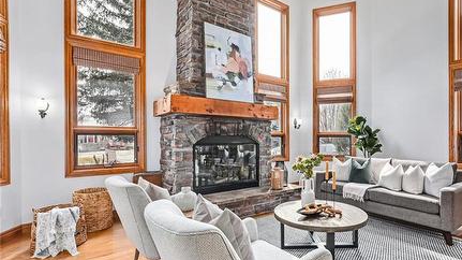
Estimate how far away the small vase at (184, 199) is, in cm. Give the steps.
Edges: (176, 193), (192, 210)
Real size ≈ 25.1 cm
Apparent size = √((192 - 176)² + (210 - 193)²) = 23 px
Focal length ≈ 270 px
Depth = focal length · real size / apparent size = 270 · 25.1 / 23 = 294.7 cm
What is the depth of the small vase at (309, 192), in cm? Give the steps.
Edges: (304, 178), (305, 206)
Real size ≈ 30.3 cm
Apparent size = √((305 - 304)² + (206 - 178)²) = 28 px
Depth = focal length · real size / apparent size = 270 · 30.3 / 28 = 292.2 cm
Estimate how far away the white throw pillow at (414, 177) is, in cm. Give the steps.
Edges: (417, 164), (417, 194)
Real size ≈ 38.7 cm
Apparent size = 194 - 164 = 30 px
Depth = focal length · real size / apparent size = 270 · 38.7 / 30 = 348.3 cm
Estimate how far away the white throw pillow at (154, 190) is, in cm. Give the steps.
Edges: (137, 183), (170, 199)
Real size ≈ 30.5 cm
Apparent size = √((170 - 137)² + (199 - 183)²) = 37 px
Depth = focal length · real size / apparent size = 270 · 30.5 / 37 = 222.6 cm
